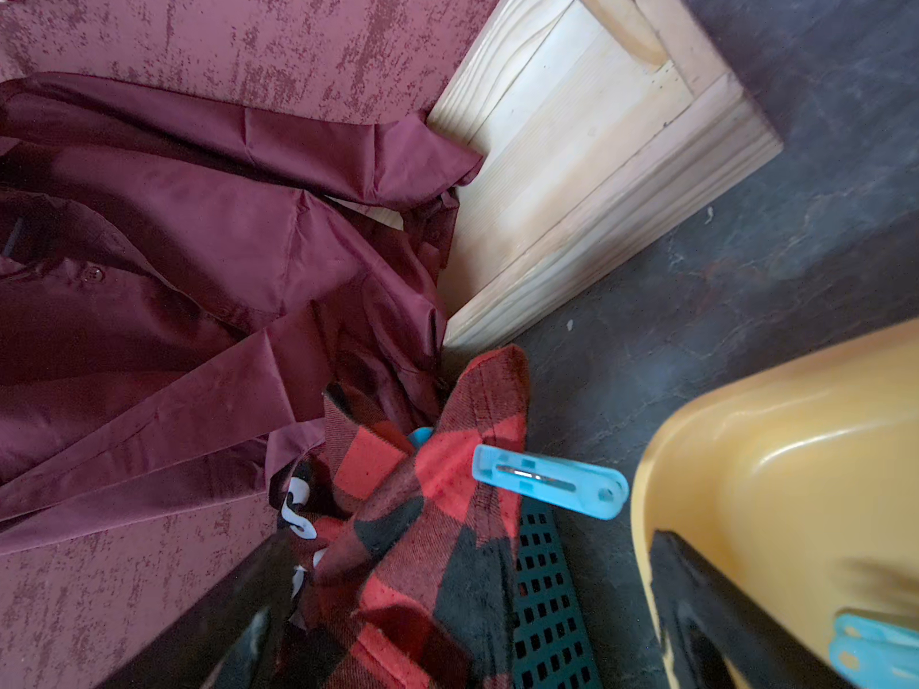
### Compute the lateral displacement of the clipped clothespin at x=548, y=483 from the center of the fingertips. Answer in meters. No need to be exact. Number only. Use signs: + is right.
+0.03

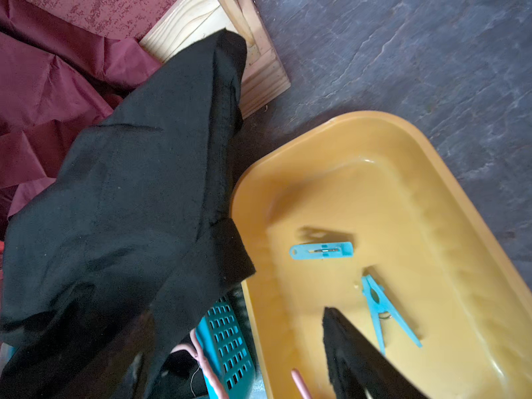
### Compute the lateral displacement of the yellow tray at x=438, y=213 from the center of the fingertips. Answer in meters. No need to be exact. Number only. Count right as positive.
+0.15

